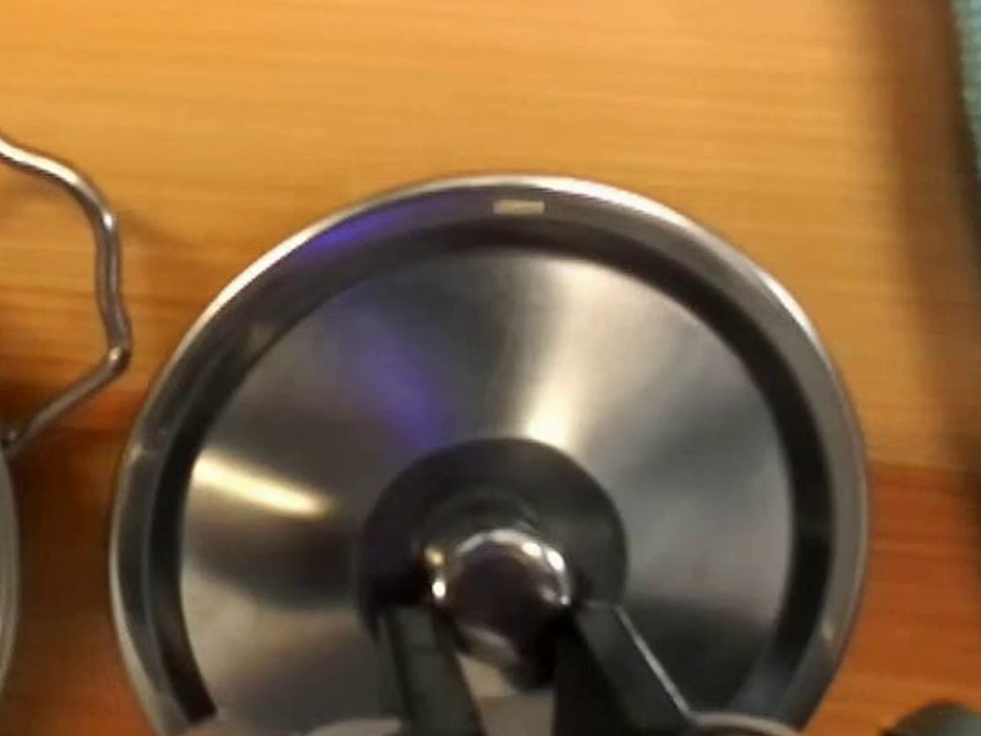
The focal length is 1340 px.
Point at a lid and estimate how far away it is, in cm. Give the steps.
Pixel: (502, 389)
Edge pixels: (153, 393), (859, 592)
Span in pixels = sqrt((859 - 153)^2 + (592 - 393)^2) = 734 px
Physical span ≈ 9.4 cm
Depth = focal length * physical span / span in pixels = 1340 * 9.4 / 734 = 17.2 cm
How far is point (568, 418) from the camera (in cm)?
17.1
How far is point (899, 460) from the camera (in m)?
0.181
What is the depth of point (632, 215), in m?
0.159
